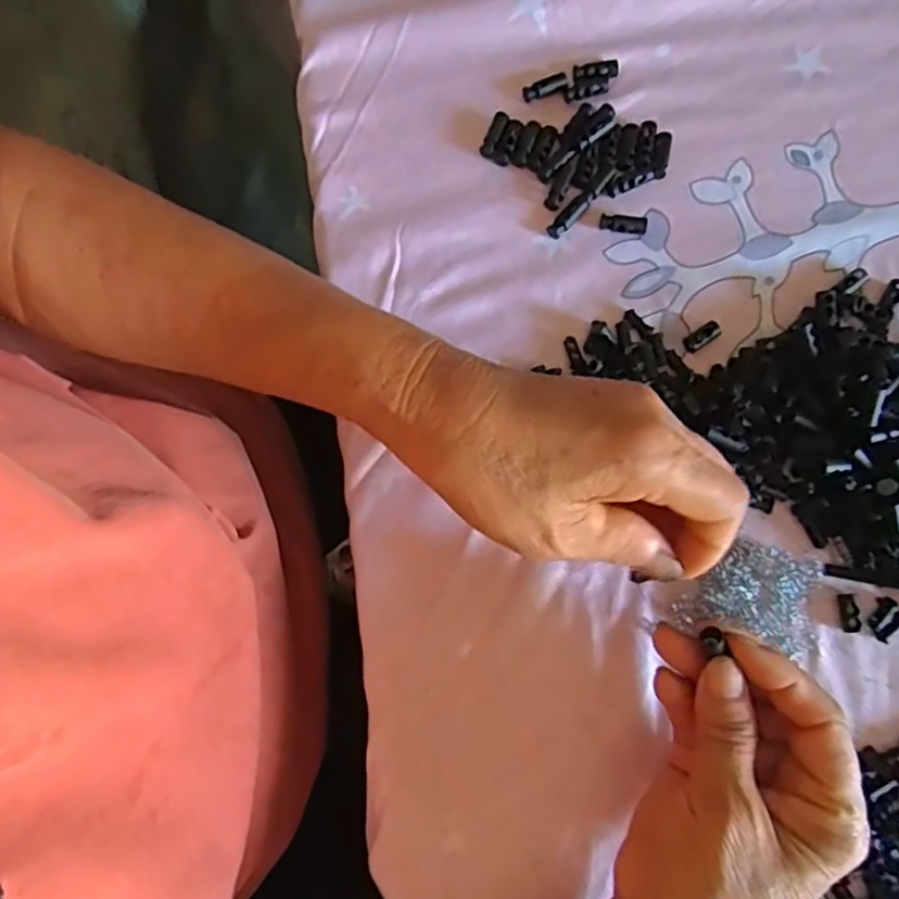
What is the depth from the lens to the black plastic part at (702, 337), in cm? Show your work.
Edge pixels: (684, 348), (719, 325)
Physical size across the line of sight ≈ 2.2 cm
Apparent size = sqrt((719 - 684)^2 + (348 - 325)^2) = 42 px
Focal length ≈ 690 px
Distance from the camera = focal length * physical size / apparent size = 690 * 2.2 / 42 = 36.1 cm
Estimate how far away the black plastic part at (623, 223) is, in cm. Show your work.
Edge pixels: (598, 223), (647, 226)
Physical size across the line of sight ≈ 2.6 cm
Apparent size = sqrt((647 - 598)^2 + (226 - 223)^2) = 49 px
Distance from the camera = focal length * physical size / apparent size = 690 * 2.6 / 49 = 36.6 cm
